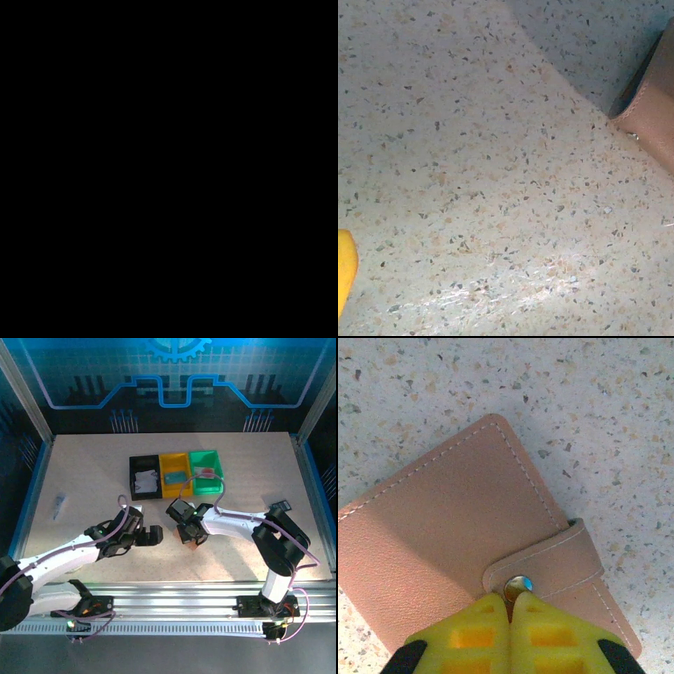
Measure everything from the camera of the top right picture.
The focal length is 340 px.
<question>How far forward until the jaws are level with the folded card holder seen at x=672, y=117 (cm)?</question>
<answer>Something like 10.2 cm.</answer>
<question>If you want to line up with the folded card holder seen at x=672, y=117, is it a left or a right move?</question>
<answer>Hmm, right.</answer>
